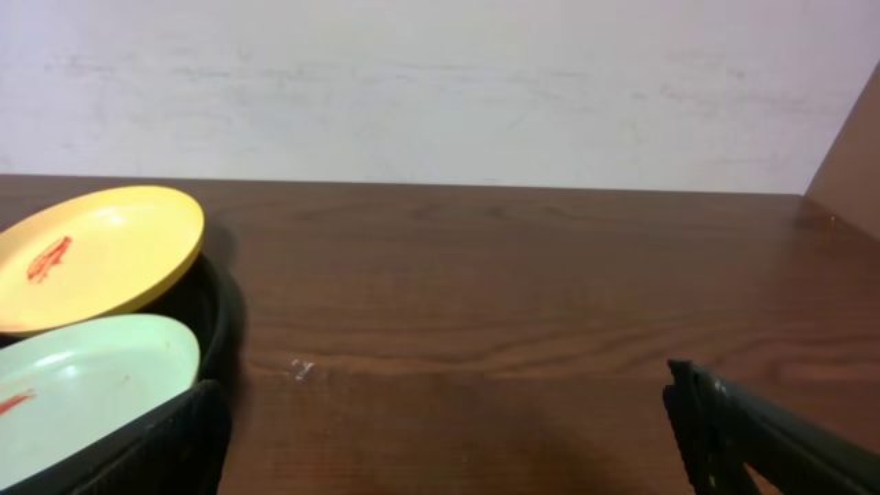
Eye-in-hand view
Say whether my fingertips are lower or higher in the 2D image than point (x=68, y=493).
In the 2D image, the fingertips appear higher than point (x=68, y=493).

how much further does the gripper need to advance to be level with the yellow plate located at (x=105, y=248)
29.3 centimetres from the fingertips.

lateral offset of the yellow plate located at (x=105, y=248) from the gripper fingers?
Just about 30.5 centimetres to the left.

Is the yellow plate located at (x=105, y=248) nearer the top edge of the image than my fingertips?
Yes.

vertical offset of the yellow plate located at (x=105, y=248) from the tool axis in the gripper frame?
You'd move 9.9 centimetres down.

